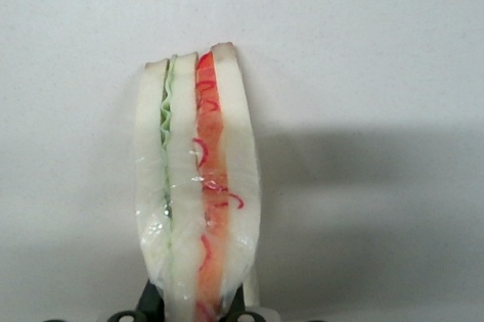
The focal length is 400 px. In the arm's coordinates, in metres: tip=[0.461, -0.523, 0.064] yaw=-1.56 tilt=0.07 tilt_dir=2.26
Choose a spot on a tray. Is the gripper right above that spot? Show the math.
Tray: at (390, 33)
Where the gripper would land: (198, 288)
Error right in the image ≈ 0.090 m
Error up in the image ≈ 0.106 m
Image right, in the arm's axes = (cos(yaw), sin(yaw)) = (cos(-1.56), sin(-1.56)) = (0.011, -1.000)
Image up, in the arm's axes = (-sin(yaw), cos(yaw)) = (1.000, 0.011)
Move = error right × image right + error up × image up = 0.090 × (0.011, -1.000) + 0.106 × (1.000, 0.011) = (0.107, -0.089) m
New position = tip + move = (0.461, -0.523) + (0.107, -0.089) = (0.568, -0.612) m
Distance to move = √(0.107² + (-0.089)²) = 0.139 m
Lined up (within 0.02 m)? 0.139 ≥ 0.02, so no
